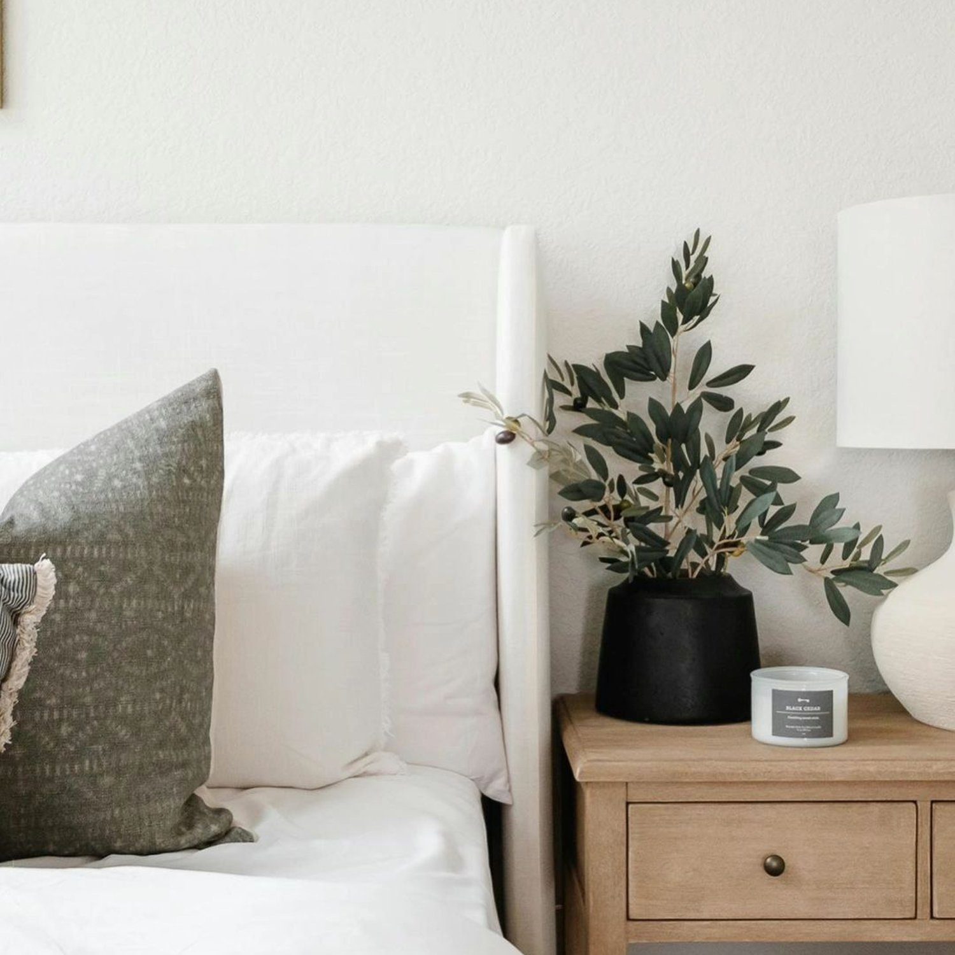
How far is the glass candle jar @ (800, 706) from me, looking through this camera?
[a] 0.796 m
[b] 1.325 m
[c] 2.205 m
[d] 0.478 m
[c] 2.205 m
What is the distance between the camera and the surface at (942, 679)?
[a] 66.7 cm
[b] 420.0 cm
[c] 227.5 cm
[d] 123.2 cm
[c] 227.5 cm
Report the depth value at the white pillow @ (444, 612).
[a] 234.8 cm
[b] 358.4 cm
[a] 234.8 cm
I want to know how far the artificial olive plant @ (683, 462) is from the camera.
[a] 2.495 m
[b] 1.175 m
[a] 2.495 m
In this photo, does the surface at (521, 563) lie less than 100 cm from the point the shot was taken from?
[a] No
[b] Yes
[a] No
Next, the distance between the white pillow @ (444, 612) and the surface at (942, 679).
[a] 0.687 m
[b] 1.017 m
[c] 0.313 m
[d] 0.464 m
[a] 0.687 m
